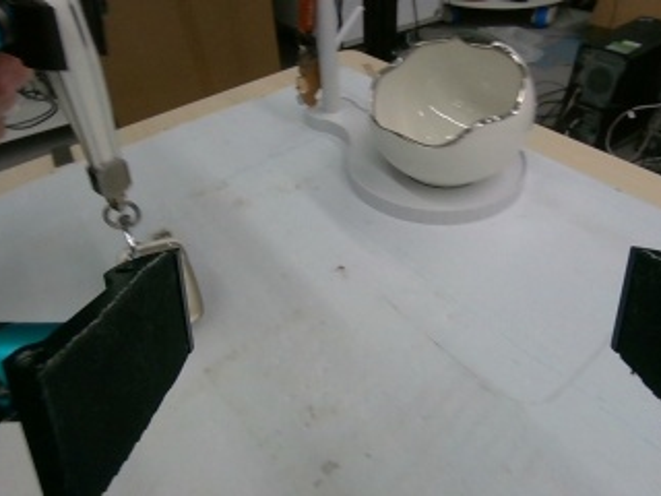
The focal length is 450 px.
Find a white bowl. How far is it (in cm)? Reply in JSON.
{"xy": [455, 96], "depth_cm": 41.4}
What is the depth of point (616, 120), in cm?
147.2
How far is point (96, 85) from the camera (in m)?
0.188
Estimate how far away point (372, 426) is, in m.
0.252
